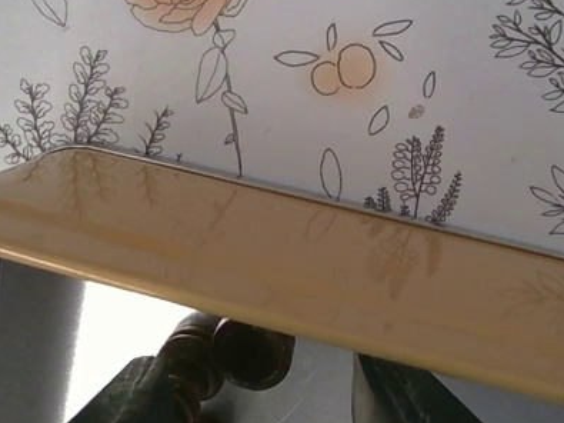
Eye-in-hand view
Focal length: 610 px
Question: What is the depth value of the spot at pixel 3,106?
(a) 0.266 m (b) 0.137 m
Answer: (b) 0.137 m

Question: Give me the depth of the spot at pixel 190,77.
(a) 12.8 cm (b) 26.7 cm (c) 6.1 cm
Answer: (a) 12.8 cm

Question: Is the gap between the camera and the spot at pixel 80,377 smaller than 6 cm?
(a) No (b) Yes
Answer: (a) No

